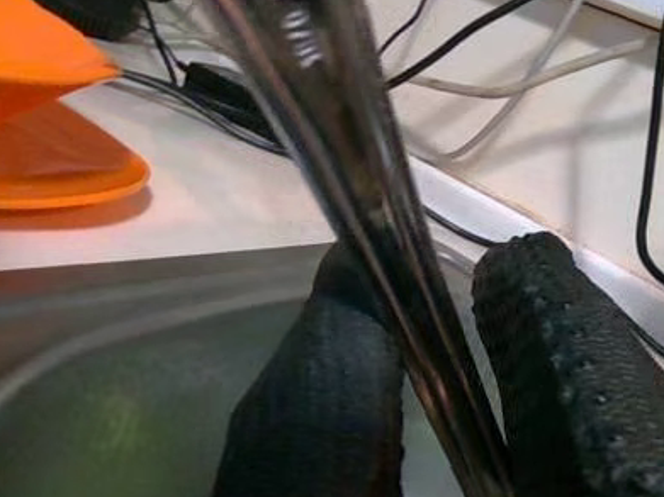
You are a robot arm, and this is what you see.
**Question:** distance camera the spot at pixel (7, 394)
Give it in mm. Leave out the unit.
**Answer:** 200

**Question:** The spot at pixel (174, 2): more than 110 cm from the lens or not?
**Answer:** no

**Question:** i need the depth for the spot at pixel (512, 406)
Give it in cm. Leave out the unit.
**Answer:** 7.3

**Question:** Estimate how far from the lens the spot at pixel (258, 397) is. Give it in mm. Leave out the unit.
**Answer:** 68

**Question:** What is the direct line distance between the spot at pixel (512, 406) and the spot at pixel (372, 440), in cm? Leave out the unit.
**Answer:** 1.9

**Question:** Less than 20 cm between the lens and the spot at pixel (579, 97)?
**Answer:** no

